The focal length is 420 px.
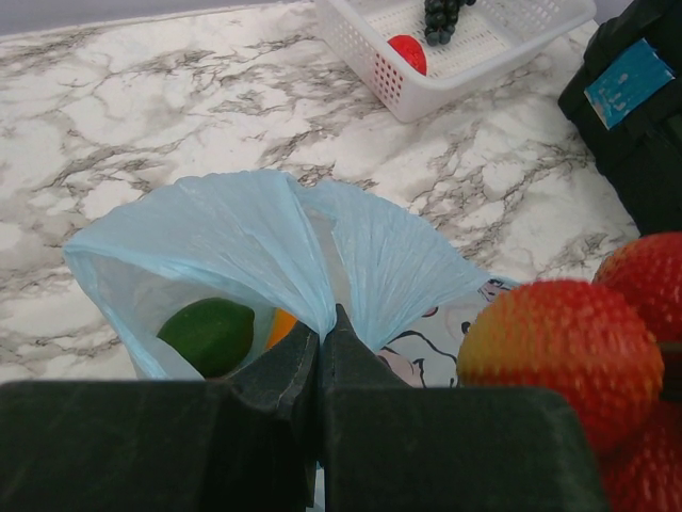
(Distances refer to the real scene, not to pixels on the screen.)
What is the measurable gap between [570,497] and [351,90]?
0.585m

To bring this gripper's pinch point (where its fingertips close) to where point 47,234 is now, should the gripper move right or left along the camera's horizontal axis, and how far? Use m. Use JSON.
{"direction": "left", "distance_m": 0.283}

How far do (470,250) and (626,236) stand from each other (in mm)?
230

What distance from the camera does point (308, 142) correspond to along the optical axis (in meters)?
0.508

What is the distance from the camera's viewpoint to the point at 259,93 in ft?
1.727

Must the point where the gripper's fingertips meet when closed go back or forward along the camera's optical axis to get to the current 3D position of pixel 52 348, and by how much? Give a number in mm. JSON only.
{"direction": "forward", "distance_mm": 213}

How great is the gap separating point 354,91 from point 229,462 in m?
0.575

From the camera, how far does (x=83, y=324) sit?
0.375 meters

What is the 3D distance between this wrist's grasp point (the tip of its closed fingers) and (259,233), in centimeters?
4.5

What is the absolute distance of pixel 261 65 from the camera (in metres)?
0.547

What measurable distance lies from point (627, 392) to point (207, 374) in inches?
12.03

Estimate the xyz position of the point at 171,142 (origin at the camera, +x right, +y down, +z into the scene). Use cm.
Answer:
(-19.7, -13.5, 47.3)

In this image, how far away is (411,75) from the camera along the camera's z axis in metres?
0.439

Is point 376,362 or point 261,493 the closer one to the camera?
point 261,493

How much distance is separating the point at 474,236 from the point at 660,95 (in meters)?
0.256

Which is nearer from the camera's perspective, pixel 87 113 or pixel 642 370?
pixel 642 370

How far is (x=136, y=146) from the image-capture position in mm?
462

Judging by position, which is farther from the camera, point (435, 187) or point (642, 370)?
point (435, 187)

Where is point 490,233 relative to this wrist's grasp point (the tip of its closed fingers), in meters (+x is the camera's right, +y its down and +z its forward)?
(0.184, -0.053, 0.353)

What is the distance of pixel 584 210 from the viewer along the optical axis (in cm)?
54.6

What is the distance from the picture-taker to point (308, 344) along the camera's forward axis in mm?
104

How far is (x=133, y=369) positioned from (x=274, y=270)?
10.94 inches

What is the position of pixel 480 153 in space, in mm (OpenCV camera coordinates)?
(182, -144, 555)

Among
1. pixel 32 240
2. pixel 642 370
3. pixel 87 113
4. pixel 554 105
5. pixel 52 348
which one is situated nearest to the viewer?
pixel 642 370

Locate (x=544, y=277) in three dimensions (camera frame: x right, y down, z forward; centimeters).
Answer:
(23.7, 2.0, 49.1)

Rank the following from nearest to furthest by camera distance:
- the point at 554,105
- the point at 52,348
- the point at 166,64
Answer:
1. the point at 52,348
2. the point at 166,64
3. the point at 554,105

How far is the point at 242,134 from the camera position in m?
0.495
